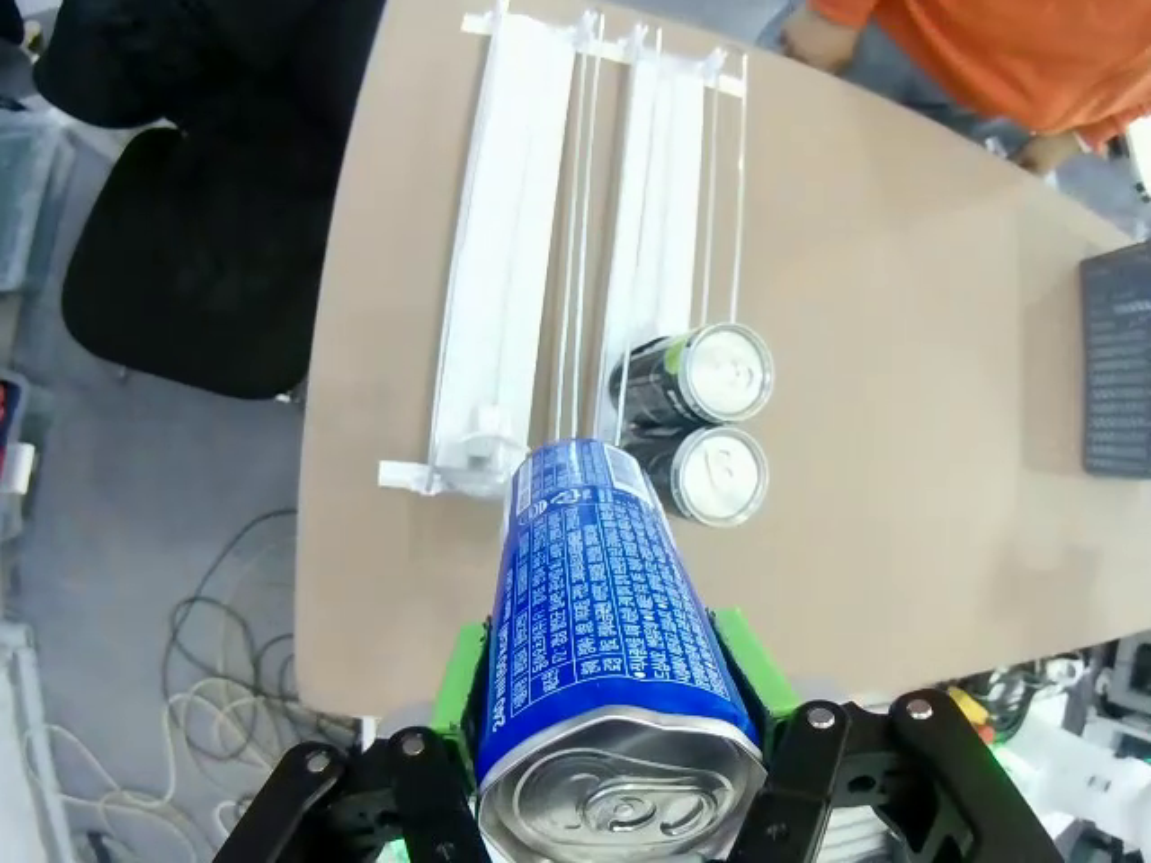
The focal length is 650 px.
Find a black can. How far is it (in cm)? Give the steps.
Position in the image: (709, 471)
Edge pixels: (695, 431), (700, 521)
Apparent size = √((700 − 695)² + (521 − 431)²) = 90 px
Real size ≈ 4.8 cm
Distance from the camera = focal length × real size ÷ apparent size = 650 × 4.8 ÷ 90 = 34.7 cm
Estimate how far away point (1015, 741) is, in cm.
74.6
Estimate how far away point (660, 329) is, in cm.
48.8
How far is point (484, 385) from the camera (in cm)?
45.5
